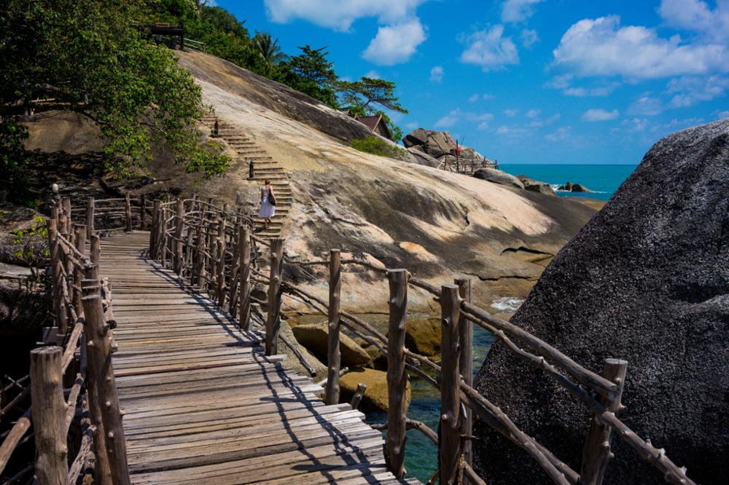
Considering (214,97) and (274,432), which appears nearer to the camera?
(274,432)

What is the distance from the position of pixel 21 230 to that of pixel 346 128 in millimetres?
23740

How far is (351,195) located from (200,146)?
19.1 ft

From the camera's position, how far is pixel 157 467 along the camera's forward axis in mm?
4574

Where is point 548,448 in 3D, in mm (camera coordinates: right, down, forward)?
(1574, 1767, 5094)

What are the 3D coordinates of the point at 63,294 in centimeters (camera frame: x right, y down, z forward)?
(-411, 71, 815)

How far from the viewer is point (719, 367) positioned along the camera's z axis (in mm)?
4383

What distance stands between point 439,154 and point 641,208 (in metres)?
53.1

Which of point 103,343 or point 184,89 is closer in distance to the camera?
point 103,343

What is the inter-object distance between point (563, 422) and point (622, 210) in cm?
224

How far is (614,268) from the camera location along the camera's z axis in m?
5.55

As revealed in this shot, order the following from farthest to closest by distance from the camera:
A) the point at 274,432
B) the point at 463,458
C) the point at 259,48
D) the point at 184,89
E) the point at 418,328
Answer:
the point at 259,48 → the point at 184,89 → the point at 418,328 → the point at 274,432 → the point at 463,458

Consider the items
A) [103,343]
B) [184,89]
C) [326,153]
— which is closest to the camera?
[103,343]

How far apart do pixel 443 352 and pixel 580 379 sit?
1334 millimetres

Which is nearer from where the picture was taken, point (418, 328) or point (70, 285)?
point (70, 285)

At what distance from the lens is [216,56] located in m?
38.2

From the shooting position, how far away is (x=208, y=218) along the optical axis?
1777 centimetres

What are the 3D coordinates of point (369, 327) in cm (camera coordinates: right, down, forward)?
(5, 86, 601)

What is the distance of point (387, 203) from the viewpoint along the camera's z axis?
22438 millimetres

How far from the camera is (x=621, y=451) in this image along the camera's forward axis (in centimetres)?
456

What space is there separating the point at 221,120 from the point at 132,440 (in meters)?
21.3

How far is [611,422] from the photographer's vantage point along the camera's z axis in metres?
2.82

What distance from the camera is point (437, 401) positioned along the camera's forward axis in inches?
480
